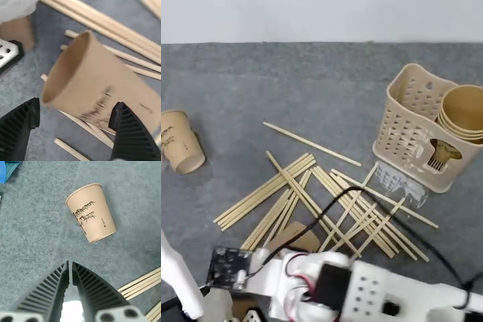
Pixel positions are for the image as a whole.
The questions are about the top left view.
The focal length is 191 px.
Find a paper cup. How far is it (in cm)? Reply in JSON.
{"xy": [101, 86], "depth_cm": 14.0}
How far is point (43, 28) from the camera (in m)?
0.20
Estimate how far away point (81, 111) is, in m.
0.14
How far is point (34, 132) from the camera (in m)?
0.21
